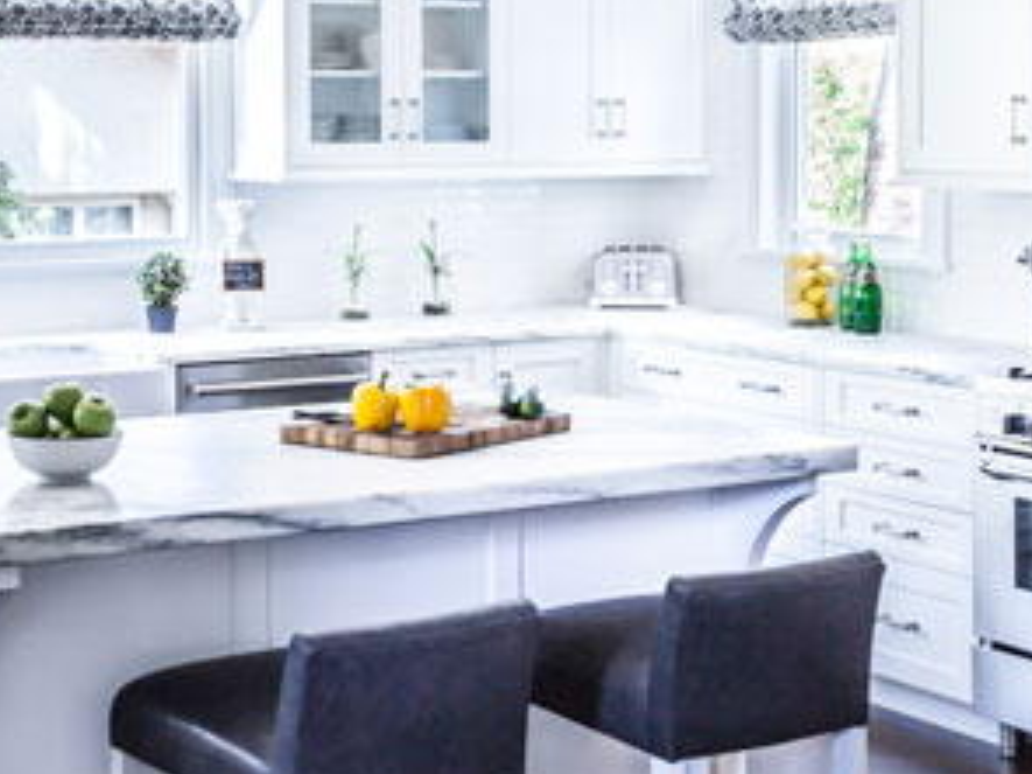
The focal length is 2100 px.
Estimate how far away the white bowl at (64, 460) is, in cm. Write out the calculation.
Endpoints: (9, 449), (120, 442)
Real size ≈ 19.0 cm
Size in pixels = √((120 - 9)² + (449 - 442)²) = 111 px
Depth = focal length × real size / size in pixels = 2100 × 19.0 / 111 = 359.5 cm
